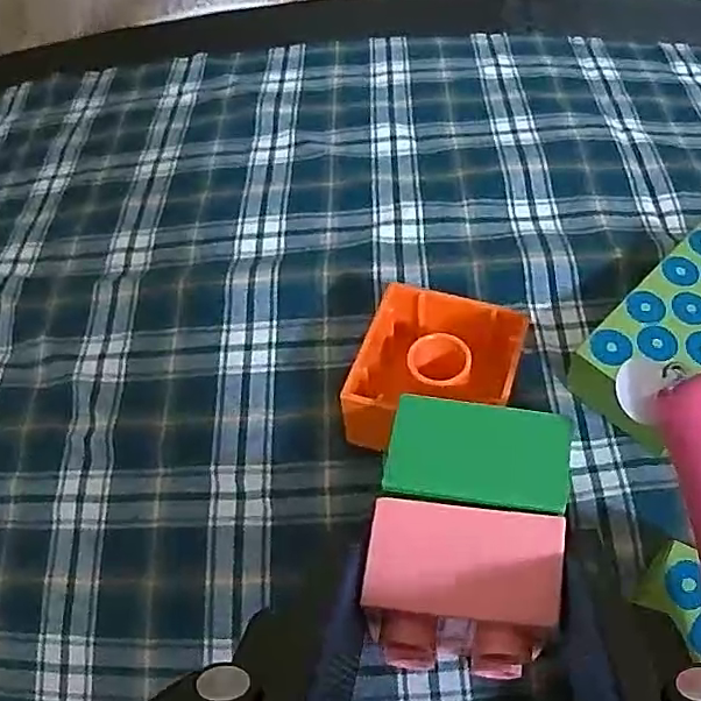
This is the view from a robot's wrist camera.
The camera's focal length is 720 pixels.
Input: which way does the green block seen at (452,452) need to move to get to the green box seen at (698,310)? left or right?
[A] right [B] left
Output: [A]
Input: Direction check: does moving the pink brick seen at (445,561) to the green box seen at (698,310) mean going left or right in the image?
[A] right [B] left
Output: [A]
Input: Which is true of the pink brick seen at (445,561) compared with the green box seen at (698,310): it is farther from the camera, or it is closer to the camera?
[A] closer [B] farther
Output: [A]
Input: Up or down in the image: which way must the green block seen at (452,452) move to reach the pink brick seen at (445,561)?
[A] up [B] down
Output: [B]
